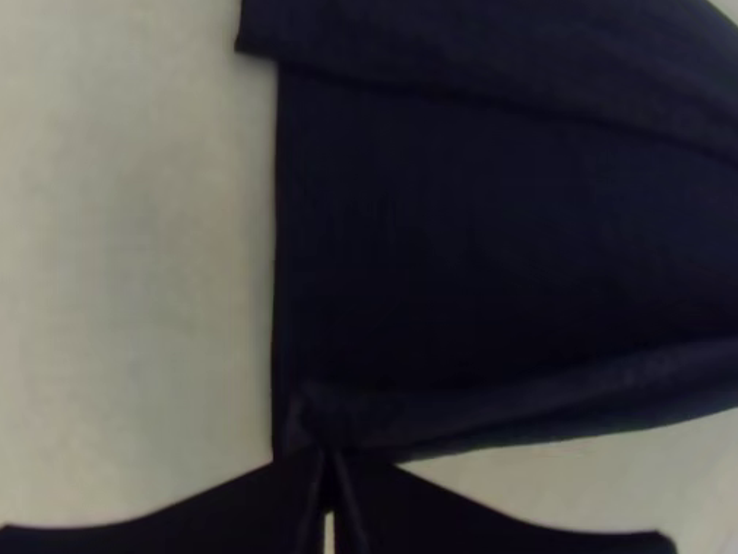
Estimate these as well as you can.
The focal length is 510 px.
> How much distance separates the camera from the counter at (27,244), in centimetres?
15.3 centimeters, roughly.
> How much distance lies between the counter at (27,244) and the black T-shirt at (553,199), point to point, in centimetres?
22.2 centimeters
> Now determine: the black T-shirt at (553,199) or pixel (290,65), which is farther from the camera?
That would be the black T-shirt at (553,199).
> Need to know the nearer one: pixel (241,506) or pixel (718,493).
Pretty sure it's pixel (241,506).
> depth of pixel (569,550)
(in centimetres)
Maybe 4.2 centimeters.
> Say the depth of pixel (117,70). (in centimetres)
15.3 centimeters or so.
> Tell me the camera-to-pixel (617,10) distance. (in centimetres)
Approximately 21.8 centimeters.
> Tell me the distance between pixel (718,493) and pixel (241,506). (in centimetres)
Around 51.2 centimeters, point to point.
